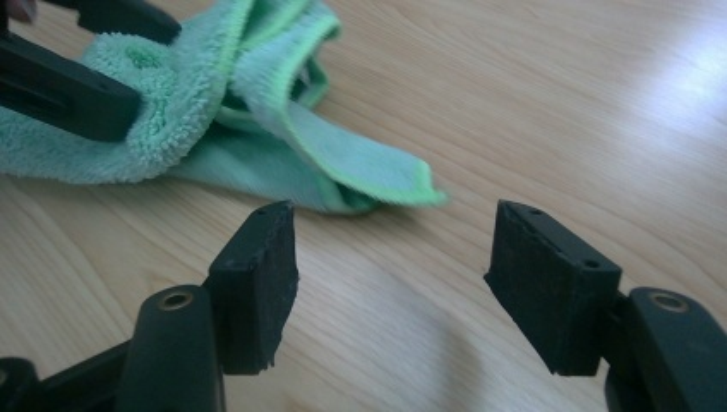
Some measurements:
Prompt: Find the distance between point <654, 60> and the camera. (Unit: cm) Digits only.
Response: 22.8

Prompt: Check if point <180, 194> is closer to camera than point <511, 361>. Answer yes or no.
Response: No.

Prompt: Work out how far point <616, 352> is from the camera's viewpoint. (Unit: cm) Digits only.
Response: 6.4

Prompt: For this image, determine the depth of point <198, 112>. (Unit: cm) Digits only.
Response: 13.9

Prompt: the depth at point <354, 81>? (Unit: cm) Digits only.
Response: 21.4

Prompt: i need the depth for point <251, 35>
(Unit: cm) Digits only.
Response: 14.7

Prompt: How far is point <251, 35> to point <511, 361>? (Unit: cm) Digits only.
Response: 15.2

